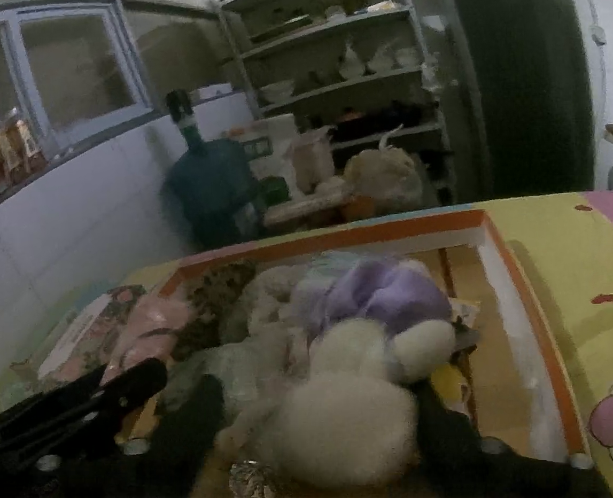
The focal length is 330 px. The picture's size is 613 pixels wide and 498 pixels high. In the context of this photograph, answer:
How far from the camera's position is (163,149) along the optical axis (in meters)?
1.018

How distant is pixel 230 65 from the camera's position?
5.568 feet

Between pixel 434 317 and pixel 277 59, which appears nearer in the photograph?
pixel 434 317

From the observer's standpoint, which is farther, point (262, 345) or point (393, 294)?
point (262, 345)

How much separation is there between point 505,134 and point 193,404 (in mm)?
1802

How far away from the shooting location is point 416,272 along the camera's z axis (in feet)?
0.446

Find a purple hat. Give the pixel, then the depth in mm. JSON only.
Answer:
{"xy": [378, 292], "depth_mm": 130}

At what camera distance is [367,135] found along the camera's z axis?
1761 millimetres

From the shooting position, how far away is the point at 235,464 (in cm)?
12.1

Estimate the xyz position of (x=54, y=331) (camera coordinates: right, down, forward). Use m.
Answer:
(-0.255, 0.072, 0.252)

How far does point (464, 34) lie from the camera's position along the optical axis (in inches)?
47.21

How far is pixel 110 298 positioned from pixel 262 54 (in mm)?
1861

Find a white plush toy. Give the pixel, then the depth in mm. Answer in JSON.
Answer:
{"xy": [351, 425], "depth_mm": 91}

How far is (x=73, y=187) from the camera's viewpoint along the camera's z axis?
656mm

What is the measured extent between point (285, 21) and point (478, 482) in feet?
7.443

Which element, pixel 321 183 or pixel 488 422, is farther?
pixel 321 183

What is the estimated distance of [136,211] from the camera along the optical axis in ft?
2.826

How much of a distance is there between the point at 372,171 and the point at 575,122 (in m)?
1.355

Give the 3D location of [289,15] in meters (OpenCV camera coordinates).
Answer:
(-0.116, -1.501, 1.709)
